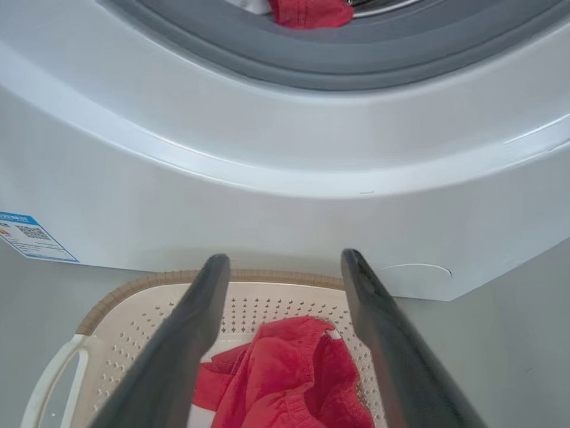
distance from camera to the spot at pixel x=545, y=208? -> Depth: 218 millimetres.
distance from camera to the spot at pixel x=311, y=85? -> Depth: 158 millimetres.
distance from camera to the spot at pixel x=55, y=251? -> Depth: 299 millimetres.
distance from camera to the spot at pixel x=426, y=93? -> Depth: 162 millimetres.
